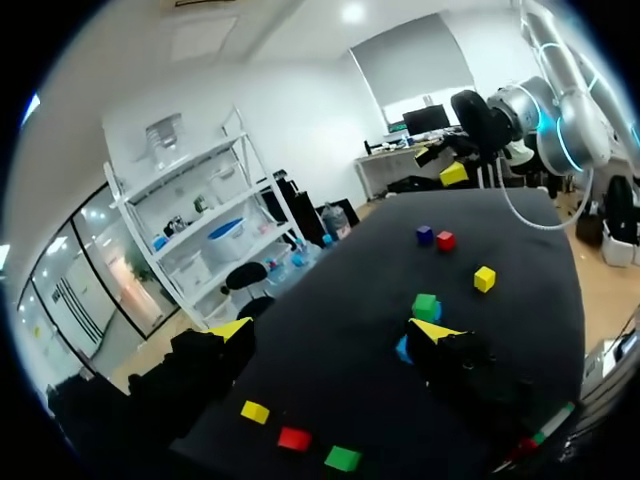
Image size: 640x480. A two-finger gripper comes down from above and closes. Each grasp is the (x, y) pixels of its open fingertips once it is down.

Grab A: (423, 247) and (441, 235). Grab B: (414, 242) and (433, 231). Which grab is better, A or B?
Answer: B

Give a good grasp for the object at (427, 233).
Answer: [[414, 239], [436, 235]]

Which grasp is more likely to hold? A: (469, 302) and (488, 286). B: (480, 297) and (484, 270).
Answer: B

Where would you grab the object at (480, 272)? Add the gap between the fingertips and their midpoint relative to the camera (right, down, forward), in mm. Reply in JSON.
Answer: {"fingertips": [[472, 277], [498, 285]], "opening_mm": 59, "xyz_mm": [286, 69, 306]}

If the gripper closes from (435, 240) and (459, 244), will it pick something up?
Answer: Yes

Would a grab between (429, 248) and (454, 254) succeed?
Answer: No

